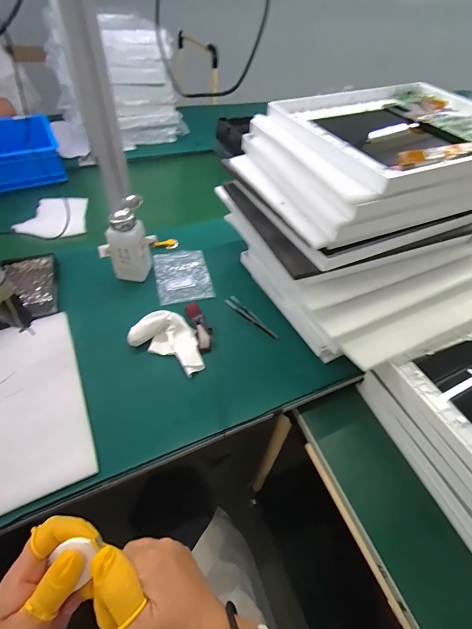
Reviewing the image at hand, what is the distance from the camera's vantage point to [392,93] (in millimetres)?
522

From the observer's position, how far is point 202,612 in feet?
0.780

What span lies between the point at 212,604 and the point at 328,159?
0.452 metres

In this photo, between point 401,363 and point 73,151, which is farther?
point 73,151

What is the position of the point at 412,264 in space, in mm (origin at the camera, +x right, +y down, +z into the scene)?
(268, -76, 474)

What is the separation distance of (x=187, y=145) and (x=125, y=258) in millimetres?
664

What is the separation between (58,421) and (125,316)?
18.7cm

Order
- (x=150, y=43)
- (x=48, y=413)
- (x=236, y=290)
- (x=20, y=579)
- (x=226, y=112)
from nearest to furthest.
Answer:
(x=20, y=579) < (x=48, y=413) < (x=236, y=290) < (x=150, y=43) < (x=226, y=112)

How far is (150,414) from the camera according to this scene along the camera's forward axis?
427 millimetres

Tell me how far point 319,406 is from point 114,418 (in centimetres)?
29.2

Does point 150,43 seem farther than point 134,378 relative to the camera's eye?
Yes

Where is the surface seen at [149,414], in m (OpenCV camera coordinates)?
(-0.118, 0.137, 0.426)

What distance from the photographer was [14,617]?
8.87 inches

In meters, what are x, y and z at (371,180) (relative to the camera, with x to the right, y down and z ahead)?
(0.141, -0.140, 0.325)

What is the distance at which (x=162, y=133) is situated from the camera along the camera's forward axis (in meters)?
0.963

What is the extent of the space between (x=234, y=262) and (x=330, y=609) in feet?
2.785

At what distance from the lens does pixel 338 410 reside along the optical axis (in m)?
0.469

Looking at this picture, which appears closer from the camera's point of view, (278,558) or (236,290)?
(236,290)

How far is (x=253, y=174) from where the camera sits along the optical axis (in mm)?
450

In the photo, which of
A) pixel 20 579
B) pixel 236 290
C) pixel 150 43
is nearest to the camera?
pixel 20 579

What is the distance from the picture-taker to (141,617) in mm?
214

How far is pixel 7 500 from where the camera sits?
0.335m

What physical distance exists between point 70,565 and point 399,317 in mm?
452
